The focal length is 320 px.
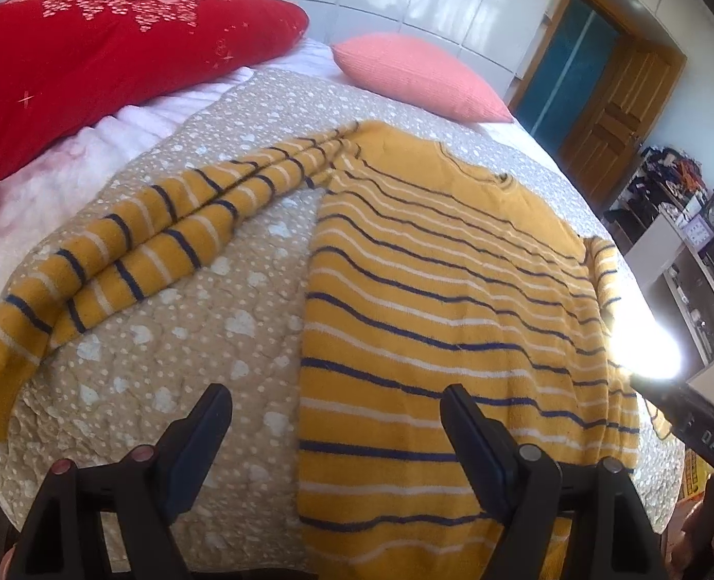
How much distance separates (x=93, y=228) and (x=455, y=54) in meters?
2.29

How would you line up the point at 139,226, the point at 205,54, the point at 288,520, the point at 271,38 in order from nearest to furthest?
the point at 288,520
the point at 139,226
the point at 205,54
the point at 271,38

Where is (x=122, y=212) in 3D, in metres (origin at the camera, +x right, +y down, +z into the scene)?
(-0.145, -0.050, 0.153)

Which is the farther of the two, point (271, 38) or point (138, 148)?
point (271, 38)

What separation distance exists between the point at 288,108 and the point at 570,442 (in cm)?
52.7

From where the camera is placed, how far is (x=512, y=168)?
0.55m

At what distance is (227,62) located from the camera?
16.68 inches

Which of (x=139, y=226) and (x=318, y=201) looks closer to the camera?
(x=139, y=226)

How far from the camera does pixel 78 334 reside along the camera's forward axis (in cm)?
12.8

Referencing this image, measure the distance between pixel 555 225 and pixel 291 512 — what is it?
0.51 metres

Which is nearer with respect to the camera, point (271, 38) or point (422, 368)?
point (422, 368)

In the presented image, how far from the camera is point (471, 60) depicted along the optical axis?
1628 millimetres

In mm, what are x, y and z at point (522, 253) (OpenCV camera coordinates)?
(188, -43, 324)

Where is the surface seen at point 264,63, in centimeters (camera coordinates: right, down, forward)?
(-22.1, -57.8, 62.8)

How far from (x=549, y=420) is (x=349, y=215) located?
0.722 ft

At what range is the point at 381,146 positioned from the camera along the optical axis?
37.6 centimetres

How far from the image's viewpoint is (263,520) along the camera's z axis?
4.78 inches

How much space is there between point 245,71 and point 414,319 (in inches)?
23.00

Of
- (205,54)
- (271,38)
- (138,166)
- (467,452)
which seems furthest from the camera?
(271,38)

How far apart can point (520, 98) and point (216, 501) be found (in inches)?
128.44

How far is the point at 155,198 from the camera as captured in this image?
17.4cm

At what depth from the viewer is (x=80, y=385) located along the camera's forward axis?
12.1 cm

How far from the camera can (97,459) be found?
0.347 ft
